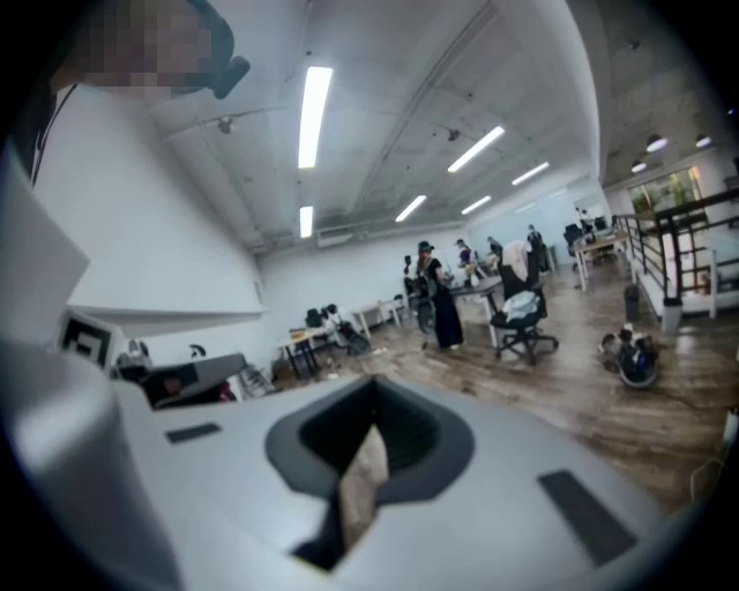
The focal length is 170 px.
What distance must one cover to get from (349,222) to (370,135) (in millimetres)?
2649

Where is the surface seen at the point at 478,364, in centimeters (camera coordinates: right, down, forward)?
(113.9, 82.5, 166.7)

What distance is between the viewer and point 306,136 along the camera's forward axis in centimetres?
134.8

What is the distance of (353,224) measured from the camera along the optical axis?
185.35 inches

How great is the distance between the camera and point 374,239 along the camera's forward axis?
560.1cm

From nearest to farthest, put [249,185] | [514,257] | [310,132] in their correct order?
[310,132], [514,257], [249,185]

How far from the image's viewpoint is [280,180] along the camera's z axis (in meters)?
2.44

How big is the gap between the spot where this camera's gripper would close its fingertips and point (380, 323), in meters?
5.52

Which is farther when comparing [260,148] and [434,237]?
[434,237]

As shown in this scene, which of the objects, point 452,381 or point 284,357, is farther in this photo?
point 284,357

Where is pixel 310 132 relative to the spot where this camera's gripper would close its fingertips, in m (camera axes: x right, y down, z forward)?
(-0.637, -1.610, 1.205)

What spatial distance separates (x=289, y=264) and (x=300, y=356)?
2.57m

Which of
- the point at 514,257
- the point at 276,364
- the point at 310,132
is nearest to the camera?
the point at 310,132

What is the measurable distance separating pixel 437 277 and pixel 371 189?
303.1 centimetres

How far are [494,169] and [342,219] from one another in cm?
498.6

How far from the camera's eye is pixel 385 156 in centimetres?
265.6

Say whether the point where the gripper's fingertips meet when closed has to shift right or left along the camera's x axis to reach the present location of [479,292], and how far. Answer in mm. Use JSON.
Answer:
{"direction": "right", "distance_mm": 1179}

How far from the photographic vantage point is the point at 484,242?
5.28 metres

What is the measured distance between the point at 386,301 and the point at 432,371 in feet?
10.10

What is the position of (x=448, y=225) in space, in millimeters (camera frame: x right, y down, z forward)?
(2853, -2480, 6255)

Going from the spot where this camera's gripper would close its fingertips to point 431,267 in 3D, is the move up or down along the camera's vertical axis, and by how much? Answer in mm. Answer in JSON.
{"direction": "up", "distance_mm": 338}

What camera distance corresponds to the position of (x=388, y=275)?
5546mm

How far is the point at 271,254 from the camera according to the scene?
15.086 ft

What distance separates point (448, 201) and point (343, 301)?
5.05 metres

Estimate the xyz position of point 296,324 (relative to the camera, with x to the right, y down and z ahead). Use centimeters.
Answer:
(-220.3, 99.4, 455.9)

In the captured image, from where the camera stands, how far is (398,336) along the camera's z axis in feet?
12.19

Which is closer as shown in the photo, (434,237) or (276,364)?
(276,364)
